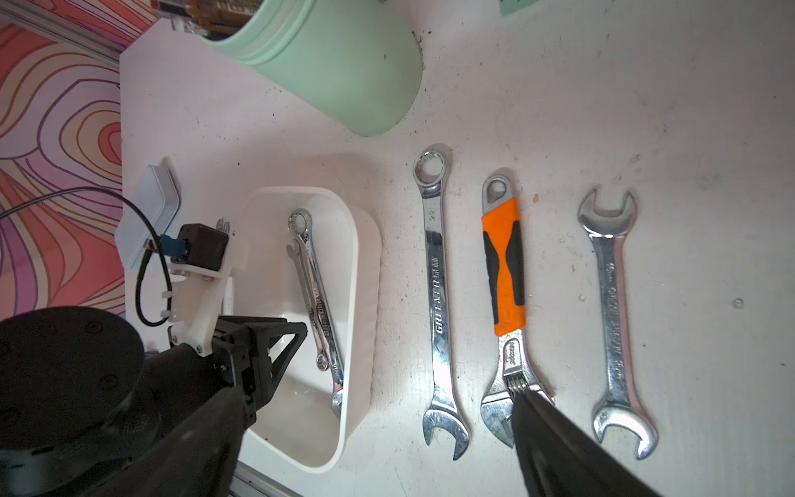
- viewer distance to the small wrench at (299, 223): 343 mm
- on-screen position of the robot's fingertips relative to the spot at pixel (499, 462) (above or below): Above
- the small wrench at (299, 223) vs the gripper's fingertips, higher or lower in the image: Higher
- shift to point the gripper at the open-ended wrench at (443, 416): Right 51 mm, down 158 mm
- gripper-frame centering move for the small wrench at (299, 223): Left 110 mm, down 40 mm
